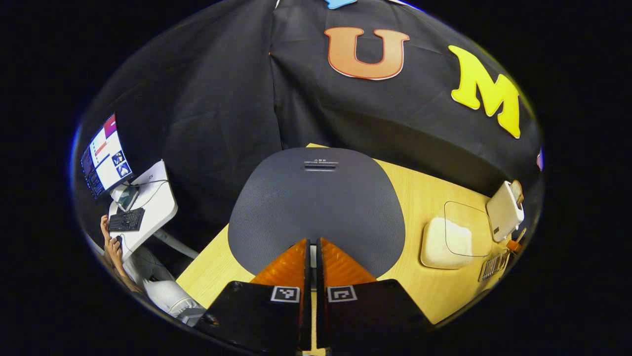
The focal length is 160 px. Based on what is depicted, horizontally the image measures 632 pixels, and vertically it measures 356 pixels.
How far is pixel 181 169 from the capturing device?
60.5 cm

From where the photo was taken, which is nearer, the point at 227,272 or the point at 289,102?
the point at 227,272

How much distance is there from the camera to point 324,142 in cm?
68.2

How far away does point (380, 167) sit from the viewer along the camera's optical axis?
0.229m

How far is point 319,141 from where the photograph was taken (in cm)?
69.1

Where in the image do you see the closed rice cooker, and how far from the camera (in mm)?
(316, 202), 176 mm

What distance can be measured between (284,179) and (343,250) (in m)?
0.127

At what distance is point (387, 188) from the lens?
0.190m

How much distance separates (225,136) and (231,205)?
1.645ft

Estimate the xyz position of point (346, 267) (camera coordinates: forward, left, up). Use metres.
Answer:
(0.088, -0.021, -0.066)

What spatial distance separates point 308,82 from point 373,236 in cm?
64.1

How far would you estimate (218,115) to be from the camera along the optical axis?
22.13 inches

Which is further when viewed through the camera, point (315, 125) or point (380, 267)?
point (315, 125)

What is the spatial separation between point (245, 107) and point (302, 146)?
36.1cm

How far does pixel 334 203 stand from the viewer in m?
0.175

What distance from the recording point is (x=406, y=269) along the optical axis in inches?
9.40

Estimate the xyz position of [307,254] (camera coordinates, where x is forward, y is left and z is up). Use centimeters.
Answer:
(10.8, 0.6, -6.5)

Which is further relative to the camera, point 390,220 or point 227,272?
point 227,272
